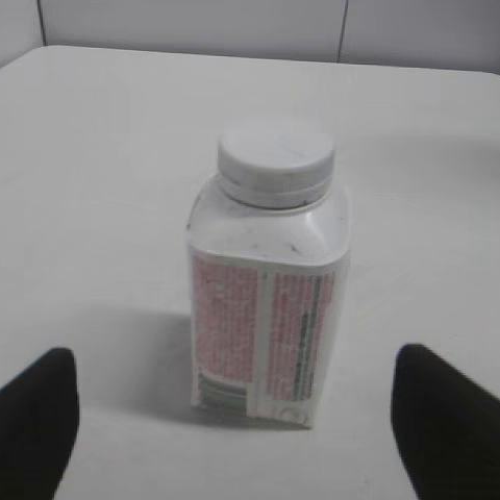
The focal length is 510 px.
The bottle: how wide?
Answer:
roughly 54 millimetres
